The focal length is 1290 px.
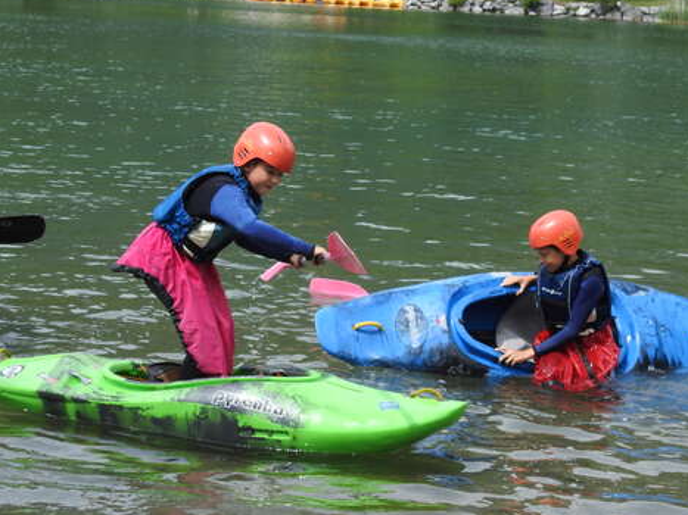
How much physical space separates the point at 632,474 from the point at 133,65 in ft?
84.9

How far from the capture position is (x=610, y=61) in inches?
1667

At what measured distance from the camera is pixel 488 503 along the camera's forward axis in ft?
22.1

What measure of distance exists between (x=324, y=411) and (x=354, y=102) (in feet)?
65.8

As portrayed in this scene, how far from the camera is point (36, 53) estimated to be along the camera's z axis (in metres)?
33.1

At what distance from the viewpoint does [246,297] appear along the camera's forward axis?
11.1m

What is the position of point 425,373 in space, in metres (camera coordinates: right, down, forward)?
(0.59, 0.83, 9.30)

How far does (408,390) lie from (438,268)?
3756 millimetres

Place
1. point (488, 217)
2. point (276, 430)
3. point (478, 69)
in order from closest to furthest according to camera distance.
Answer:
1. point (276, 430)
2. point (488, 217)
3. point (478, 69)

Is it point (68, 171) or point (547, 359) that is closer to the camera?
point (547, 359)

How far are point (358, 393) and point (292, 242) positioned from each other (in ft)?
3.18

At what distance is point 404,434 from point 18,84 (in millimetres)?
21050

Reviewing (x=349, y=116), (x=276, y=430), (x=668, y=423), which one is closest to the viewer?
(x=276, y=430)

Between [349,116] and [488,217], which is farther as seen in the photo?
[349,116]

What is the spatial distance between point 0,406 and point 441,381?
3.04 m

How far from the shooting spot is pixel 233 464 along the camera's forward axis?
7.07m

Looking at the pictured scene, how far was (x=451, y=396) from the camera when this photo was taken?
8802mm

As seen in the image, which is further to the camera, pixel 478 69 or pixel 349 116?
pixel 478 69

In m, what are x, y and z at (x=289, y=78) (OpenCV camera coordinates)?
(-1.30, -4.27, 30.76)

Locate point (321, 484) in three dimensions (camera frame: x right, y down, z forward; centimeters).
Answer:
(-12, 121, 684)

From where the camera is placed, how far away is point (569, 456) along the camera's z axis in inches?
300

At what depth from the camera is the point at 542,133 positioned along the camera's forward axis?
23566 mm

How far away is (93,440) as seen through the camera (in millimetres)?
7355
